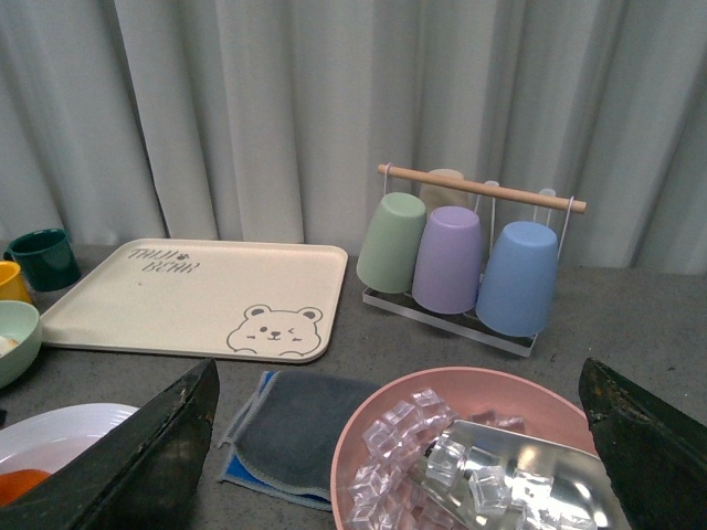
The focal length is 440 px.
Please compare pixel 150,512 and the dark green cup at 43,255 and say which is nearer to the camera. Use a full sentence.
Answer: For pixel 150,512 versus the dark green cup at 43,255, closer to the camera is pixel 150,512.
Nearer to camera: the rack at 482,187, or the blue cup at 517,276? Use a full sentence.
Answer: Of the rack at 482,187 and the blue cup at 517,276, nearest the camera position is the blue cup.
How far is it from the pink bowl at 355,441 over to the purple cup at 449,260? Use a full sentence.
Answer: From the pink bowl at 355,441 to the purple cup at 449,260 it is 22.9 cm.
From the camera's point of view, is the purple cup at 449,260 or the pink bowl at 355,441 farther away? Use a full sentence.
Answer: Between the pink bowl at 355,441 and the purple cup at 449,260, the more distant from the lens is the purple cup.
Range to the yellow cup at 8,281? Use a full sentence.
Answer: The camera sees the yellow cup at 8,281 at a depth of 55.6 cm.
